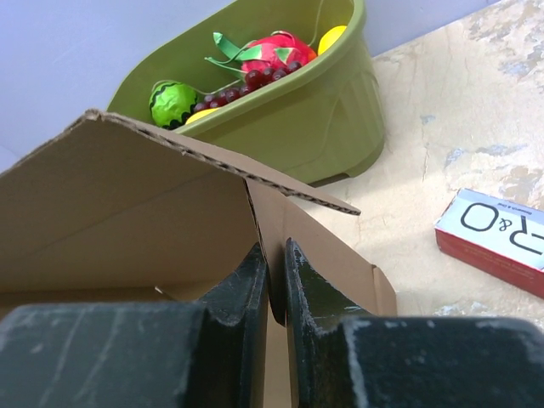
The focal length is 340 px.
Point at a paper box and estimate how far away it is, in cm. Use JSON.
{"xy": [495, 234], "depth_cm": 25.4}
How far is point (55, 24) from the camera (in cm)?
50.9
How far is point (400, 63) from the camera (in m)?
0.484
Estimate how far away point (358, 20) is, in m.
0.277
